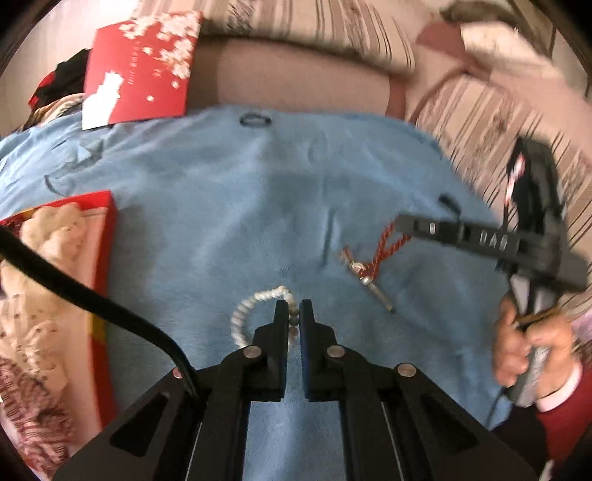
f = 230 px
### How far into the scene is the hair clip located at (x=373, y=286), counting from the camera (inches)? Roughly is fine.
about 8in

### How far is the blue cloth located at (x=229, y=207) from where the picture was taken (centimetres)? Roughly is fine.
about 22cm

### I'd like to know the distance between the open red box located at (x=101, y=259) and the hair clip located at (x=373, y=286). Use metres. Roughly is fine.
about 0.25m

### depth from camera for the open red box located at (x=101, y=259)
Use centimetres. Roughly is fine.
about 14cm

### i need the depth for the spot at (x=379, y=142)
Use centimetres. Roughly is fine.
about 44cm

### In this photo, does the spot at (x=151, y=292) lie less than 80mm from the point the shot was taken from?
nope

